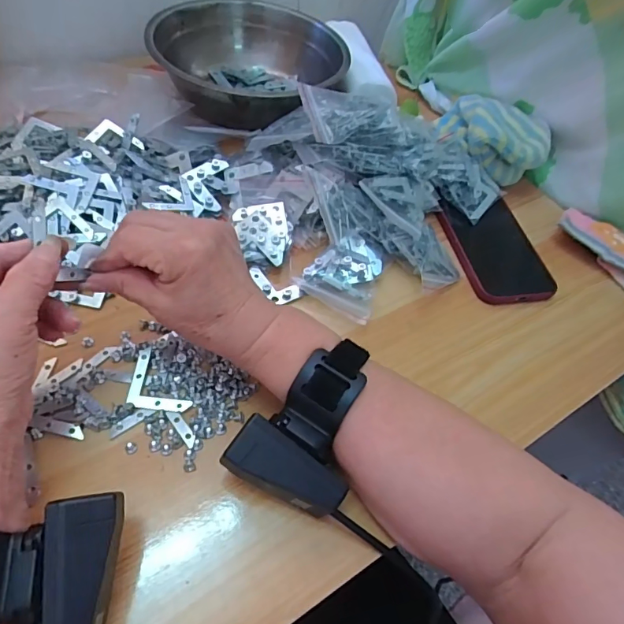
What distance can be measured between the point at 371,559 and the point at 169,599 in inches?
4.52

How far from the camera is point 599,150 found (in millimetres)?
469

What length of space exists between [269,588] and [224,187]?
32.2 cm

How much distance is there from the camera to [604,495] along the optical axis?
1.038 meters

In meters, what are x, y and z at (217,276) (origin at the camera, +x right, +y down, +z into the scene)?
(-0.053, -0.020, 0.255)

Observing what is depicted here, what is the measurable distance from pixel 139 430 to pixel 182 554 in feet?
0.261

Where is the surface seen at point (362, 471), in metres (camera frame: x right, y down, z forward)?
(0.029, 0.090, 0.257)

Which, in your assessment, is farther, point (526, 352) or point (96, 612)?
point (526, 352)

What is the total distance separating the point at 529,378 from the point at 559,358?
3.4 cm

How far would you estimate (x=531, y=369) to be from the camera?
36.5cm

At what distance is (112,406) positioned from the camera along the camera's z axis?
0.298 meters

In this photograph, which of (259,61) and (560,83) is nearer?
(560,83)

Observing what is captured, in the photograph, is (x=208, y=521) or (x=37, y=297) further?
(x=208, y=521)

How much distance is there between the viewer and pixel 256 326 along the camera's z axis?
0.269m

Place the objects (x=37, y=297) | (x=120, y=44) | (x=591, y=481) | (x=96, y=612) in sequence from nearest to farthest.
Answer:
(x=96, y=612)
(x=37, y=297)
(x=120, y=44)
(x=591, y=481)

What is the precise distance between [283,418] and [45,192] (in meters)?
0.264

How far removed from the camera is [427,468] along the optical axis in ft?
0.811

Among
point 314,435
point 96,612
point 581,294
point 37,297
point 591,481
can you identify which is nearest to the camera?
point 96,612

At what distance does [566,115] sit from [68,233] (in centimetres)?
50.8

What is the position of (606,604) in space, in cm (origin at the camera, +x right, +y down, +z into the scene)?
(13.0, 13.0, 20.1)

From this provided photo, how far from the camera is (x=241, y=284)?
270mm

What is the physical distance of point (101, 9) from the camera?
0.566m

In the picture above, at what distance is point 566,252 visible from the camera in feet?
1.467
